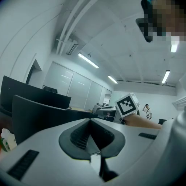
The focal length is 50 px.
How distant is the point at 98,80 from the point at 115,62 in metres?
1.601

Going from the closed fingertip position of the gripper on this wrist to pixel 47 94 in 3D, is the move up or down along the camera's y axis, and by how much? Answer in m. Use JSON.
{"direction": "up", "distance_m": 0.044}

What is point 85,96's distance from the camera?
3.226 metres

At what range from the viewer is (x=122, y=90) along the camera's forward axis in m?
4.575

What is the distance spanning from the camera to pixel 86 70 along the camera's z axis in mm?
3110

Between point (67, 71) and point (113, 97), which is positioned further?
point (113, 97)

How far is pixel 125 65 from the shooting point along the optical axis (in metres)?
2.872

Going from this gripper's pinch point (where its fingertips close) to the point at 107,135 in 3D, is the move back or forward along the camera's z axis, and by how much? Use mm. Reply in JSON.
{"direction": "back", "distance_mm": 42}

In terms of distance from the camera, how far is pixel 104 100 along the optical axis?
4.397 metres

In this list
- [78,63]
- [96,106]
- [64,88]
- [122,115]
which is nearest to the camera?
[122,115]

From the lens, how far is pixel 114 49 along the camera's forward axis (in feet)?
6.754

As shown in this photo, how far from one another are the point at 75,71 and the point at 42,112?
9.554 ft

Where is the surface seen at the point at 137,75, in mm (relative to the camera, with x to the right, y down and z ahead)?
(3303, -1242, 3370)

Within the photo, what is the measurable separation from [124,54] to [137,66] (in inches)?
47.23

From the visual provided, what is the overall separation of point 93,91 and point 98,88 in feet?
1.687

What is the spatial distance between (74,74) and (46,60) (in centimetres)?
148.8

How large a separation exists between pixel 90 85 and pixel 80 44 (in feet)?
7.713

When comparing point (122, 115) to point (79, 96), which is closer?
point (122, 115)

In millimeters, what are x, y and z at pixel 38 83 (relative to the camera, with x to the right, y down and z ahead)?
(-2197, -405, 1632)

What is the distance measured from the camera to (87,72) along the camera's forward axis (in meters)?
3.167

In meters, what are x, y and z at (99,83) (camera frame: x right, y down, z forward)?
(0.456, -0.713, 3.888)

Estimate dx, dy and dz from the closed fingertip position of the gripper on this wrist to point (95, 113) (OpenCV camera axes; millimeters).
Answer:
(11, 55, 162)

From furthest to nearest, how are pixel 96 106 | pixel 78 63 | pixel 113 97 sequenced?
pixel 113 97, pixel 78 63, pixel 96 106

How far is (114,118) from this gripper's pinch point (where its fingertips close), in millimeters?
128

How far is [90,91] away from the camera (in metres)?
3.451

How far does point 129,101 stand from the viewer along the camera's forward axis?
0.173 m

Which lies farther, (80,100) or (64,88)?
(80,100)
